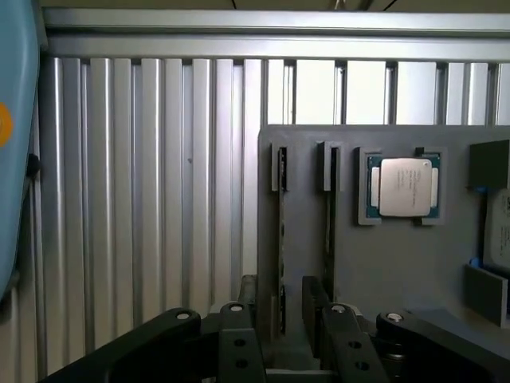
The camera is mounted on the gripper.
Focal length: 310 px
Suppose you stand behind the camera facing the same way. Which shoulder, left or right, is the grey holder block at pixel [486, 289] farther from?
Left.
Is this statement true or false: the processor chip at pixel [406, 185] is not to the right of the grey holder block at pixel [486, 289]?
True.
